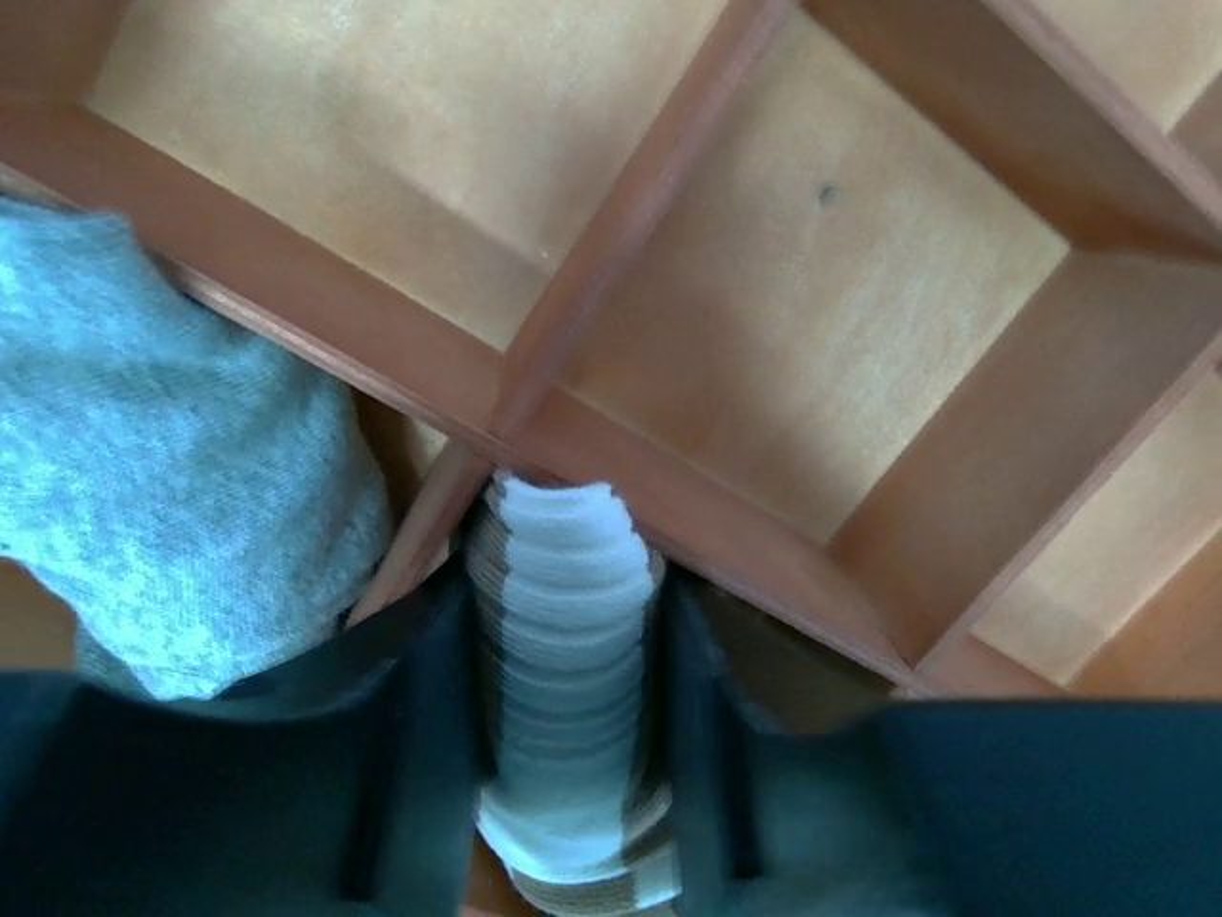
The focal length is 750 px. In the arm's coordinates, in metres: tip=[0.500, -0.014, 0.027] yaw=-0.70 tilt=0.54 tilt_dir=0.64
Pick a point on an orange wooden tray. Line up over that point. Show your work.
Orange wooden tray: pixel (631, 480)
Spot straight below the gripper: (578, 552)
Error right in the picture ≈ 0.008 m
Error up in the picture ≈ 0.020 m
Picture right, in the arm's axes = (cos(yaw), sin(yaw)) = (cos(-0.70), sin(-0.70)) = (0.765, -0.644)
Picture up, in the arm's axes = (-sin(yaw), cos(yaw)) = (0.644, 0.765)
Move = error right × picture right + error up × picture up = 0.008 × (0.765, -0.644) + 0.020 × (0.644, 0.765) = (0.019, 0.010) m
New position = tip + move = (0.500, -0.014) + (0.019, 0.010) = (0.519, -0.004) m
Distance to move = √(0.019² + 0.010²) = 0.021 m
Lined up already (within 0.02 m)? 0.021 ≥ 0.02, so no
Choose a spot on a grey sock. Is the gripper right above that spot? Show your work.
Grey sock: pixel (174, 480)
Spot straight below the gripper: (578, 552)
Error right in the picture ≈ -0.059 m
Error up in the picture ≈ 0.030 m
Picture right, in the arm's axes = (cos(yaw), sin(yaw)) = (cos(-0.70), sin(-0.70)) = (0.765, -0.644)
Picture up, in the arm's axes = (-sin(yaw), cos(yaw)) = (0.644, 0.765)
Move = error right × picture right + error up × picture up = -0.059 × (0.765, -0.644) + 0.030 × (0.644, 0.765) = (-0.026, 0.061) m
New position = tip + move = (0.500, -0.014) + (-0.026, 0.061) = (0.474, 0.047) m
Distance to move = √((-0.026)² + 0.061²) = 0.066 m
Lined up (within 0.02 m)? 0.066 ≥ 0.02, so no
